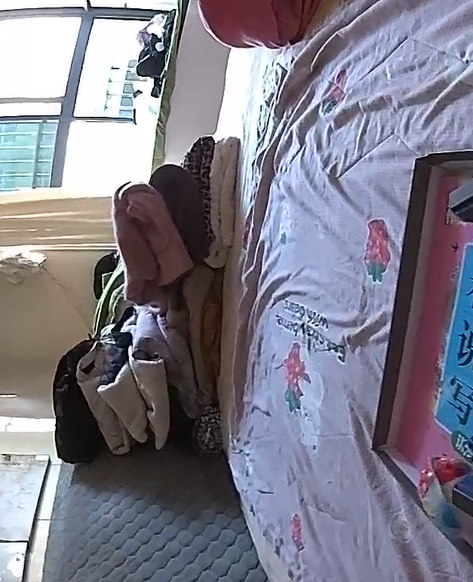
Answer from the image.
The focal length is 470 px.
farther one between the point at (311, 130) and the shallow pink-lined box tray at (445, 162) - the point at (311, 130)
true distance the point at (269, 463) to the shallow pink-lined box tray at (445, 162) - 65.6 cm
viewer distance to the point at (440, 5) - 38.7 cm
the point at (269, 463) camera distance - 83.7 cm
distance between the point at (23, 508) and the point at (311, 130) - 161.4 cm
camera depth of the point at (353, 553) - 51.2 cm
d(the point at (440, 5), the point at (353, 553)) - 66.1 cm
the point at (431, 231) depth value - 40.5 cm
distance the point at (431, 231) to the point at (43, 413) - 237.1 cm
